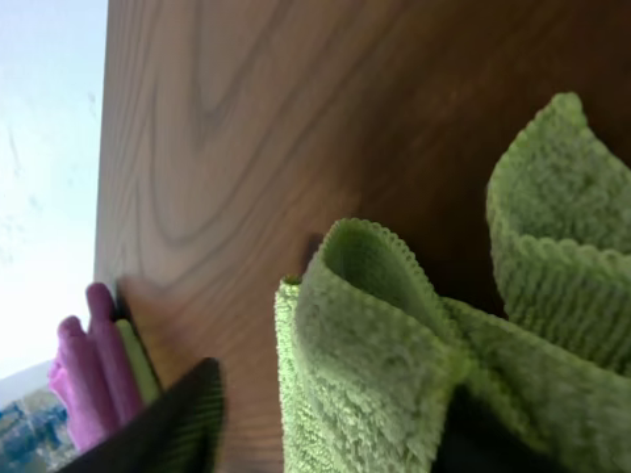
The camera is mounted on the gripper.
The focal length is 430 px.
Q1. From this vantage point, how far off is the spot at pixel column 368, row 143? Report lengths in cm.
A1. about 10.8 cm

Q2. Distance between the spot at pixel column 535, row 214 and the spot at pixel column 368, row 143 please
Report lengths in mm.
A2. about 47 mm

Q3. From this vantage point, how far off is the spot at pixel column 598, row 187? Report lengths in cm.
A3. about 6.5 cm

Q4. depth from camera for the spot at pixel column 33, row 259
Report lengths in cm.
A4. about 51.0 cm

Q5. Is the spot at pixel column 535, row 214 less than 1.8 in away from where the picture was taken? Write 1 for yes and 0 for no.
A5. 0

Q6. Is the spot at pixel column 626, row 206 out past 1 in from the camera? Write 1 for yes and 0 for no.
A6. 1

